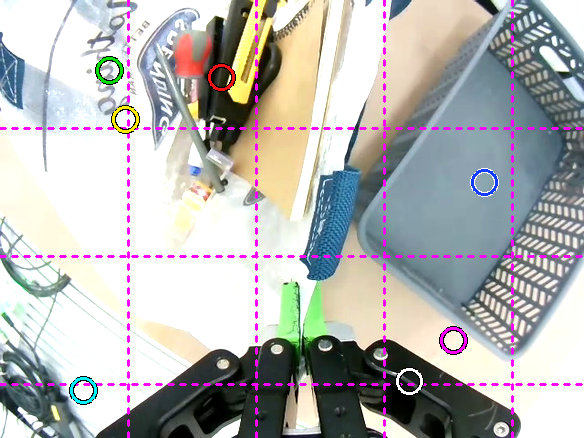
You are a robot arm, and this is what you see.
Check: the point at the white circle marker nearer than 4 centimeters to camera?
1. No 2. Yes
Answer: 1
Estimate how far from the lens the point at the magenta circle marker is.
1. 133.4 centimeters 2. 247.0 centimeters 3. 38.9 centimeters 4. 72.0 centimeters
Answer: 3
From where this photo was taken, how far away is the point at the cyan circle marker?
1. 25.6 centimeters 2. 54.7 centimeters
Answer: 2
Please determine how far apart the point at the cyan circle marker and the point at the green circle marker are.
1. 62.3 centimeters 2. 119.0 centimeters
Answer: 1
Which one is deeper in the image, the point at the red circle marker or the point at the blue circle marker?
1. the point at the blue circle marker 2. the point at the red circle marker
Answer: 1
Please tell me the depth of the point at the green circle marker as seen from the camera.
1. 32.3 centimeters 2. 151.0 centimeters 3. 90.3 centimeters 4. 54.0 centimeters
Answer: 1
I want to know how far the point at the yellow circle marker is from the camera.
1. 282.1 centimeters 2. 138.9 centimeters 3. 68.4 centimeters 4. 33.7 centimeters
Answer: 4
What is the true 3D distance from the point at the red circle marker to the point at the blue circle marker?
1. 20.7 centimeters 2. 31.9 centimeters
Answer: 2
